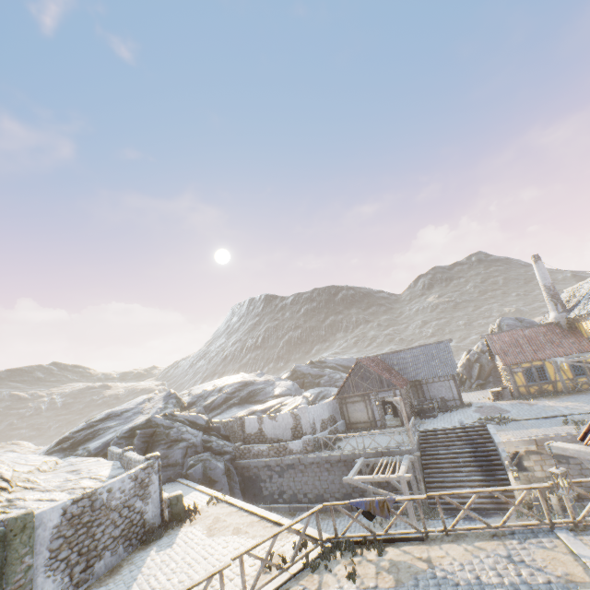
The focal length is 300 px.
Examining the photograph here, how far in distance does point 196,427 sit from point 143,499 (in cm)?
1235

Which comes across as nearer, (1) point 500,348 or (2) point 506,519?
(2) point 506,519

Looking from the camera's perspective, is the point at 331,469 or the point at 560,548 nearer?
the point at 560,548

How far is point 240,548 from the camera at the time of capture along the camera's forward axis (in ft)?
35.7

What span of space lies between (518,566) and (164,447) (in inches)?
888

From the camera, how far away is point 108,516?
11.6 metres

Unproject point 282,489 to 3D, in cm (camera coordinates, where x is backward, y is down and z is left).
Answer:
(-2127, 1406, 90)

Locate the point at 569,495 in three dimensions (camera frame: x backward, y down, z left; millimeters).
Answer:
(-6812, 4630, -6333)

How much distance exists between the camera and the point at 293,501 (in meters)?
20.7

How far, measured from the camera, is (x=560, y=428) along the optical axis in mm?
16641

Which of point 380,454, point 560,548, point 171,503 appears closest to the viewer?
point 560,548

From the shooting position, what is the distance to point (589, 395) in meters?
22.3

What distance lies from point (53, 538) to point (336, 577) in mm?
9284

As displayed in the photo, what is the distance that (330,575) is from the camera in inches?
335

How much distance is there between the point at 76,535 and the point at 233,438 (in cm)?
1605

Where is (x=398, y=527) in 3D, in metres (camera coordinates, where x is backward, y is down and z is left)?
(-16.05, 12.66, -5.64)

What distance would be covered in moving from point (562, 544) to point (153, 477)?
1541 cm

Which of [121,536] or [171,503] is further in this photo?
[171,503]

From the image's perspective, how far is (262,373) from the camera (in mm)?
43438

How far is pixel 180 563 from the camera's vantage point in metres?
10.6

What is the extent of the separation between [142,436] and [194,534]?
12887 millimetres

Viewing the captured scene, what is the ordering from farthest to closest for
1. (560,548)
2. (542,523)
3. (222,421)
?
(222,421) > (542,523) > (560,548)

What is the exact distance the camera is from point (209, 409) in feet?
109
